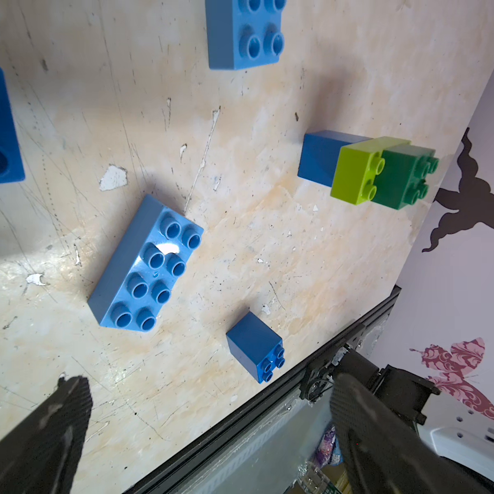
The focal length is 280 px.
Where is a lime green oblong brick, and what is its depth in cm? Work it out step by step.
Location: (362, 161)
Edges: (341, 149), (379, 174)
Size in the image = sqrt((379 - 341)^2 + (174 - 149)^2) = 45 px
True size ≈ 2.7 cm
Distance = focal length * true size / size in the image = 280 * 2.7 / 45 = 16.8 cm
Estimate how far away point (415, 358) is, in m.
0.691
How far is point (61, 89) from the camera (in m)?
0.104
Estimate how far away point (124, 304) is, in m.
0.138
